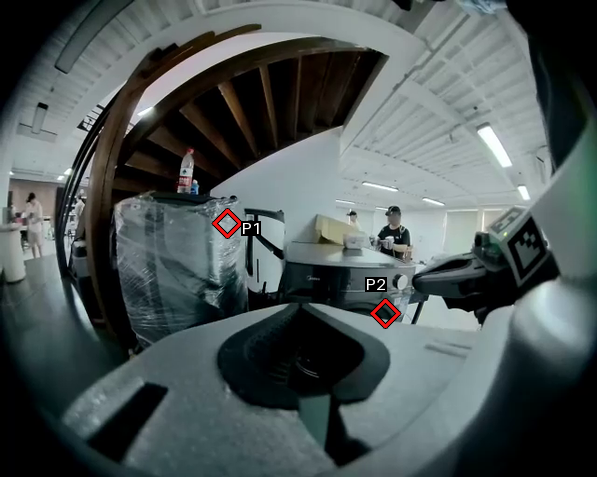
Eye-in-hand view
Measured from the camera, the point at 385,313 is 52.5 cm away.
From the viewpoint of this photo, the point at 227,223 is 59.8 cm away.
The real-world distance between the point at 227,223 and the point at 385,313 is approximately 82.4 cm.
